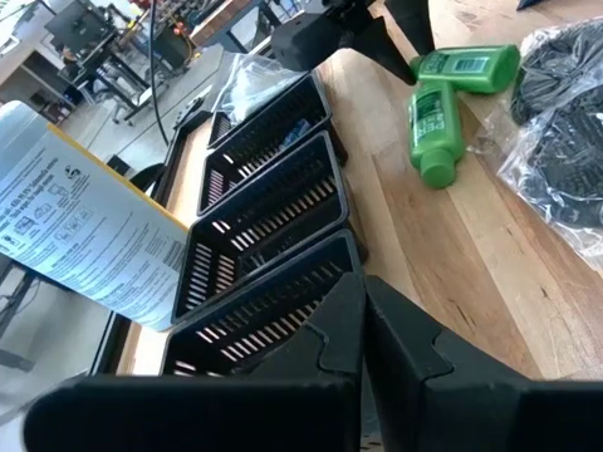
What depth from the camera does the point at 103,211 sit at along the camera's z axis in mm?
340

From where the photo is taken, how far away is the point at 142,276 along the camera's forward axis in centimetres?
36.6

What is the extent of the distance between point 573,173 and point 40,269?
38.8cm

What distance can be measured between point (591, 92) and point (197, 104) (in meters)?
0.698

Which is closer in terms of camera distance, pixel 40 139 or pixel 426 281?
pixel 426 281

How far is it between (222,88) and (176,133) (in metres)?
0.308

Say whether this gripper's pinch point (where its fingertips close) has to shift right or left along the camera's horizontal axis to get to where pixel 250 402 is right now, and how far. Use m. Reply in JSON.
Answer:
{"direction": "left", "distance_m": 0.021}

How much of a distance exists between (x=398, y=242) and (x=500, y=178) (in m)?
0.077

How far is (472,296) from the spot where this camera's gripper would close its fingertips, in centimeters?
13.4

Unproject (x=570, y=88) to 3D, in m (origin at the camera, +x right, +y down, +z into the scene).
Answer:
(0.172, -0.088, 0.247)

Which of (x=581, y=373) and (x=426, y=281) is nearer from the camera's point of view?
(x=581, y=373)

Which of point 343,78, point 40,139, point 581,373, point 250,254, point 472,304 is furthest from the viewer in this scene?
point 343,78

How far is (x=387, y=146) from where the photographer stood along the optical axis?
1.156 ft

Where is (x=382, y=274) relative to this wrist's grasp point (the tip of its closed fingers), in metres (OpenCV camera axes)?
(0.037, 0.012, 0.161)

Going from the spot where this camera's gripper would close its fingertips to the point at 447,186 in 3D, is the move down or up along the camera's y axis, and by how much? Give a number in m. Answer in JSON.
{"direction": "up", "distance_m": 0.047}

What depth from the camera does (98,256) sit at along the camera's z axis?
343 mm

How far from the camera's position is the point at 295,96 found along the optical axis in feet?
1.410

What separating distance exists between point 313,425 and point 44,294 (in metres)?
4.425

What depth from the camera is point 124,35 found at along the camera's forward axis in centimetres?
529.7

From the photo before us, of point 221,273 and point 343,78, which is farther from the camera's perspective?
point 343,78

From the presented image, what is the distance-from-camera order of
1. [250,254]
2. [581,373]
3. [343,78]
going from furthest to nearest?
[343,78], [250,254], [581,373]

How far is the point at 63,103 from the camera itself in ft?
16.473

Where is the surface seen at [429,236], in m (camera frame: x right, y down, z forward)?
(0.084, 0.007, 0.262)

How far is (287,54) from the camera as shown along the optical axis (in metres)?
0.330

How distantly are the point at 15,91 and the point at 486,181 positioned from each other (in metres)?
5.786

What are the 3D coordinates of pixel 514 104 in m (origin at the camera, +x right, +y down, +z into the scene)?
(0.149, -0.085, 0.275)

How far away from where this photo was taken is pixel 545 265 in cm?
19.9
